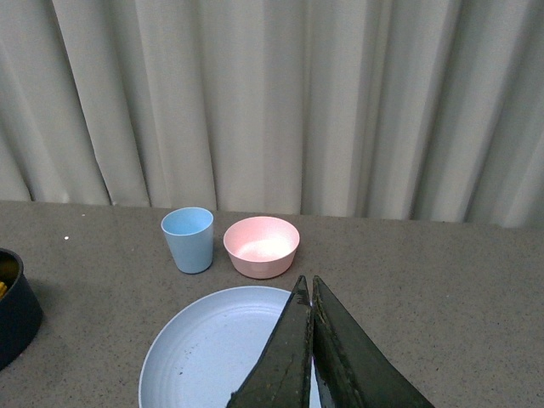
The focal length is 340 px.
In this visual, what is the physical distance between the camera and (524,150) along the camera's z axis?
57.2 cm

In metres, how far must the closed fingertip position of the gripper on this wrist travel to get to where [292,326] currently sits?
0.024

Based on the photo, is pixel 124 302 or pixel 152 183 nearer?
pixel 124 302

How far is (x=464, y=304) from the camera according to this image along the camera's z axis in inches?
18.34

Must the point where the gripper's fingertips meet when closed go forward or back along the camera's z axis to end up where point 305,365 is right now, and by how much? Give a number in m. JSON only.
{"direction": "back", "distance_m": 0.034}

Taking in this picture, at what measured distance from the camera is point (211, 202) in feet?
2.261

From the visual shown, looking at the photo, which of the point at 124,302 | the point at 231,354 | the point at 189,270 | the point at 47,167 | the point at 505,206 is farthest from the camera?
the point at 47,167

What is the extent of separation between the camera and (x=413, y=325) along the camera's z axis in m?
0.435

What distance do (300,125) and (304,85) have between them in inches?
2.66

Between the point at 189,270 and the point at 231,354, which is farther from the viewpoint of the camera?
the point at 189,270

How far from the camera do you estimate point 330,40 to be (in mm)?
527

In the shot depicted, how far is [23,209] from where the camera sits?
707 mm

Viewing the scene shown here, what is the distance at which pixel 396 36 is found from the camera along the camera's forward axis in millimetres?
533

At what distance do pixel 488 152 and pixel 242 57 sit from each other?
465 millimetres

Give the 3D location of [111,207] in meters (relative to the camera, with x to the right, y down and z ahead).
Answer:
(-0.337, -0.001, 0.707)

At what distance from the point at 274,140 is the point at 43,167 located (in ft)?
1.600

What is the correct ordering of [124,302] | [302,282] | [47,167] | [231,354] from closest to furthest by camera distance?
[302,282], [231,354], [124,302], [47,167]

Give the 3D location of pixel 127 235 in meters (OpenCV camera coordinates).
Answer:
(-0.265, 0.051, 0.619)

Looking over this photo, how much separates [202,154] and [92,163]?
23.0cm

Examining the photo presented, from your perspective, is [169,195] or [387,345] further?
[169,195]

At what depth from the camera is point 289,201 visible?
0.675 metres

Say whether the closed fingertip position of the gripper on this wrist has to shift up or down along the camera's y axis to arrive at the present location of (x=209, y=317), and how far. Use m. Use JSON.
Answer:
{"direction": "down", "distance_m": 0.118}

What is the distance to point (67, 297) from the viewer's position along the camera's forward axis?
0.490 meters

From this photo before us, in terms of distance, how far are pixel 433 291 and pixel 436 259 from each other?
0.084 m

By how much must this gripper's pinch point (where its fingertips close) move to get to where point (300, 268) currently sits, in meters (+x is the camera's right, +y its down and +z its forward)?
(0.036, 0.073, 0.436)

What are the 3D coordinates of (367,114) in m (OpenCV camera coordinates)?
(0.167, -0.165, 0.594)

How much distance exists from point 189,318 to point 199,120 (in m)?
0.340
